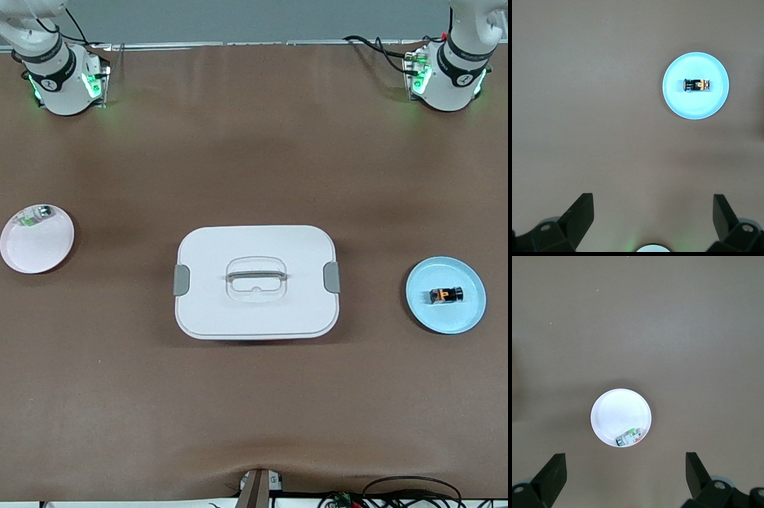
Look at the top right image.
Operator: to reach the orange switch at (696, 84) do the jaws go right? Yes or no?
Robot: Yes
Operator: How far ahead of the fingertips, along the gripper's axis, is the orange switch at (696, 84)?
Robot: 39.8 cm
